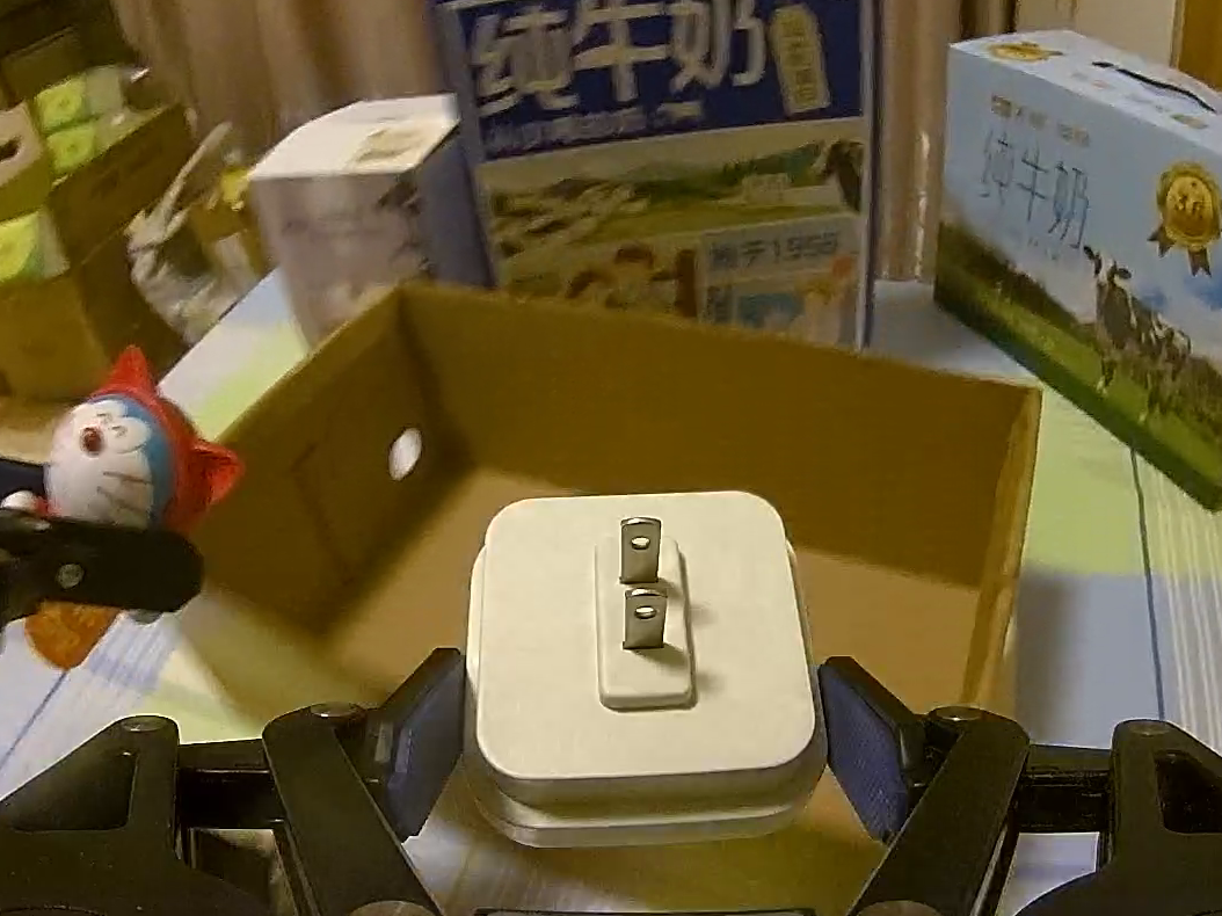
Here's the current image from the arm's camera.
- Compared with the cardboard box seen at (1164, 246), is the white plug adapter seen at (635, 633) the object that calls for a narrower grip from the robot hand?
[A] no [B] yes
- [B]
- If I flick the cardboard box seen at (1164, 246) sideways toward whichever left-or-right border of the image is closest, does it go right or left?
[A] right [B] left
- [A]
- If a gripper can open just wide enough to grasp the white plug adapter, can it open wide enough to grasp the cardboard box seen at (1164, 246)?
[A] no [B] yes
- [A]
